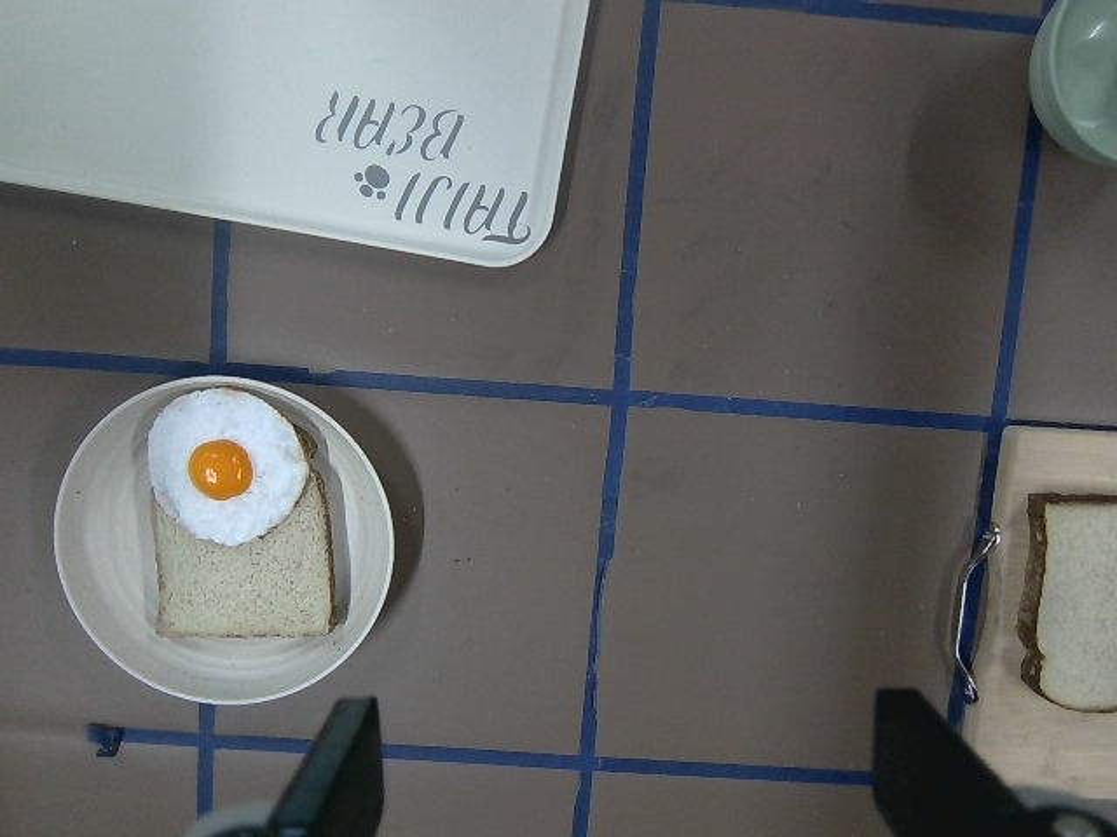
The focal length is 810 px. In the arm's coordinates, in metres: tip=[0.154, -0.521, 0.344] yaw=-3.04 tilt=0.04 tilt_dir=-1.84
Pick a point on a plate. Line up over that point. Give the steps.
Plate: pixel (102, 513)
Going straight down, the gripper lands at: (575, 482)
Error right in the image ≈ -0.289 m
Error up in the image ≈ -0.011 m
Image right, in the arm's axes = (cos(yaw), sin(yaw)) = (cos(-3.04), sin(-3.04)) = (-0.995, -0.101)
Image up, in the arm's axes = (-sin(yaw), cos(yaw)) = (0.101, -0.995)
Move = error right × image right + error up × image up = -0.289 × (-0.995, -0.101) + (-0.011) × (0.101, -0.995) = (0.286, 0.040) m
New position = tip + move = (0.154, -0.521) + (0.286, 0.040) = (0.440, -0.481) m
Distance to move = √(0.286² + 0.040²) = 0.289 m
Lined up before moving (within 0.02 m)? 0.289 ≥ 0.02, so no
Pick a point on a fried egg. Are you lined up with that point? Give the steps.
Fried egg: pixel (227, 461)
Going straight down, the gripper lands at: (575, 482)
Error right in the image ≈ -0.202 m
Error up in the image ≈ 0.022 m
Image right, in the arm's axes = (cos(yaw), sin(yaw)) = (cos(-3.04), sin(-3.04)) = (-0.995, -0.101)
Image up, in the arm's axes = (-sin(yaw), cos(yaw)) = (0.101, -0.995)
Move = error right × image right + error up × image up = -0.202 × (-0.995, -0.101) + 0.022 × (0.101, -0.995) = (0.203, -0.001) m
New position = tip + move = (0.154, -0.521) + (0.203, -0.001) = (0.357, -0.522) m
Distance to move = √(0.203² + (-0.001)²) = 0.203 m
Lined up (within 0.02 m)? 0.203 ≥ 0.02, so no
